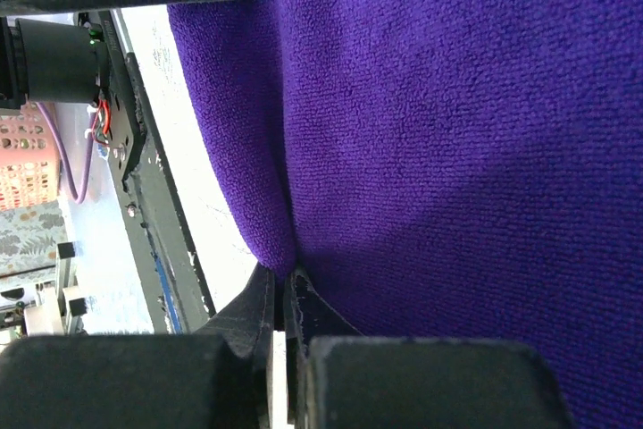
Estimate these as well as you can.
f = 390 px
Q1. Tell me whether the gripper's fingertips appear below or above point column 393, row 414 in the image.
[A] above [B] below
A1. A

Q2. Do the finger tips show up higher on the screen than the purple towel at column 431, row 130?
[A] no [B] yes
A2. A

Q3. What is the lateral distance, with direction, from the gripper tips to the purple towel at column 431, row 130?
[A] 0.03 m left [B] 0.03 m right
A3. B

